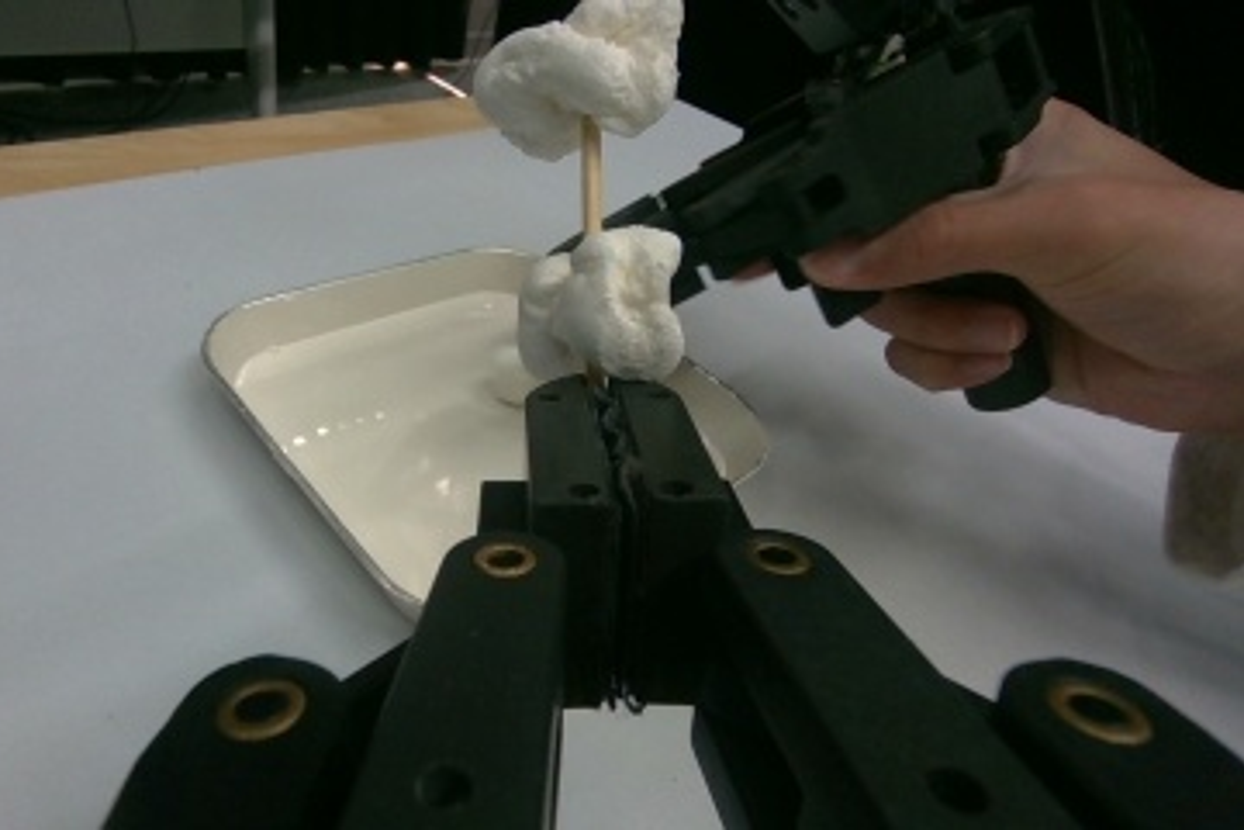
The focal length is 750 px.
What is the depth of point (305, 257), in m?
0.319
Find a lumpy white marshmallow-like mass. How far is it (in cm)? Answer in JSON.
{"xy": [589, 63], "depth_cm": 12.0}
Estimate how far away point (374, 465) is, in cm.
23.1
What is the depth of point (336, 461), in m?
0.229
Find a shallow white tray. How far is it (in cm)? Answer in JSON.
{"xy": [354, 361], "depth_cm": 26.7}
